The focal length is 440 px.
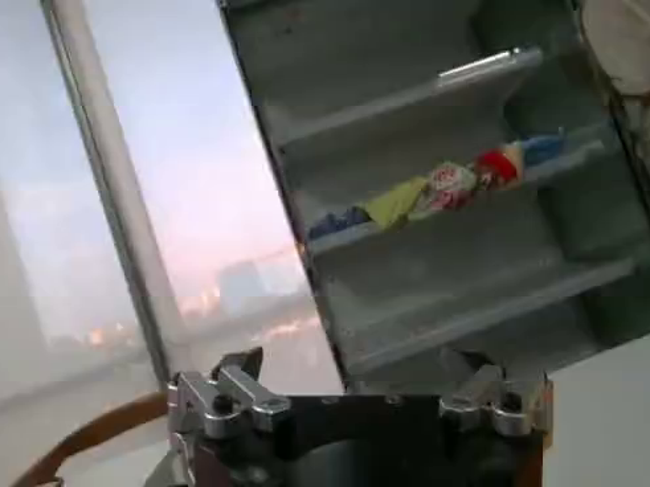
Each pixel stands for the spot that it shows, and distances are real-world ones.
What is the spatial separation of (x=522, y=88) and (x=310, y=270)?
1043 millimetres

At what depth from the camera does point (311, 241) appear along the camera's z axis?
4.236 ft

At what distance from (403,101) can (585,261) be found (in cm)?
83.4

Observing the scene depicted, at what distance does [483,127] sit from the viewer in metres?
1.683

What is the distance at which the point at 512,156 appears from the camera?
1277mm

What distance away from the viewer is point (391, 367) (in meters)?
1.569

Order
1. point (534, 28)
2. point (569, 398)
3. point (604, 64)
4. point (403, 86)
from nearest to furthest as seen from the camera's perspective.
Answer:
point (569, 398) → point (604, 64) → point (534, 28) → point (403, 86)

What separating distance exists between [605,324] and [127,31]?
2215 mm

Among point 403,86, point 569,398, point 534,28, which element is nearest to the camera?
point 569,398

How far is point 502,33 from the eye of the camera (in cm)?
156.9

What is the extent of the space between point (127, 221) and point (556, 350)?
1752mm

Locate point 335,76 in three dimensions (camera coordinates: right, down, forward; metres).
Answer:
(0.041, -0.642, 1.683)

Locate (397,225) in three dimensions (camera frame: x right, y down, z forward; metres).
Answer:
(0.209, -0.051, 1.256)

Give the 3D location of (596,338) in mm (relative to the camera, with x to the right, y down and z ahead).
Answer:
(998, 349, 1586)

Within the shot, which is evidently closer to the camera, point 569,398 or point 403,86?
point 569,398

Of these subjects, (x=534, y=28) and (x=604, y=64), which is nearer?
(x=604, y=64)

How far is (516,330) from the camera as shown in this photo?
1583 mm

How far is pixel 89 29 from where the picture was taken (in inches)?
72.80

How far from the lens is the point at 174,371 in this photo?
5.884 feet

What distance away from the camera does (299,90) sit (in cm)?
167.7

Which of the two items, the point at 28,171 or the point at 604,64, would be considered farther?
the point at 28,171

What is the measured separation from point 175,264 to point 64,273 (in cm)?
46.4

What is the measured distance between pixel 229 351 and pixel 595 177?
1470 mm
